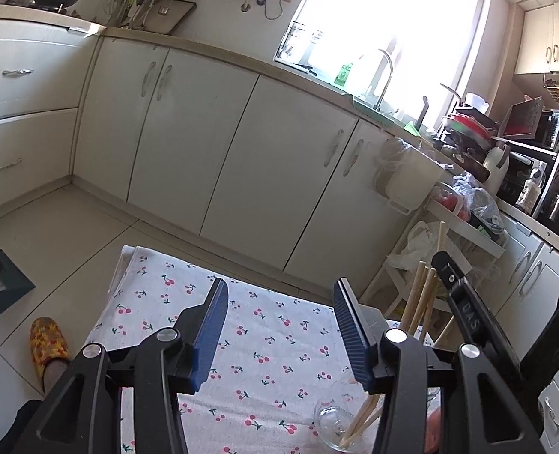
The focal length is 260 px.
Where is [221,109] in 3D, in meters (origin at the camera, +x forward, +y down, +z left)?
(0.841, -0.406, 0.203)

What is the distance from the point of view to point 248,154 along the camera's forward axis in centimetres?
90.2

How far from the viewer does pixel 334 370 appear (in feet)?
0.954

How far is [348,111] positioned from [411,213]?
0.439 metres

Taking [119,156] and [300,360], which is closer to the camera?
[300,360]

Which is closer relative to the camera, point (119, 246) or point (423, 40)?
point (119, 246)

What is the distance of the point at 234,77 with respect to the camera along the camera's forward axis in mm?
791

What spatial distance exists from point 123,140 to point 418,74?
1.629 meters

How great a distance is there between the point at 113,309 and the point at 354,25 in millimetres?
1673

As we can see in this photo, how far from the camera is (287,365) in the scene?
274 millimetres

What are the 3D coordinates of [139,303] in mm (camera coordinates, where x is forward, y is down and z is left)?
(254, 85, 153)

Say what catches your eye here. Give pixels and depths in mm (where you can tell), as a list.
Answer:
- clear glass cup [334, 423]
- cherry-print cloth [264, 350]: 279 mm

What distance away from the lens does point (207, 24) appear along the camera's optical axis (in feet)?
3.656

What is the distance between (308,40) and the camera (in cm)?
121.2

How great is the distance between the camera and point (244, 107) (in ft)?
2.732

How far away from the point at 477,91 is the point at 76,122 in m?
2.188

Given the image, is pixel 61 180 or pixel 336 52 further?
pixel 336 52

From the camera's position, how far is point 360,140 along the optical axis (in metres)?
0.845
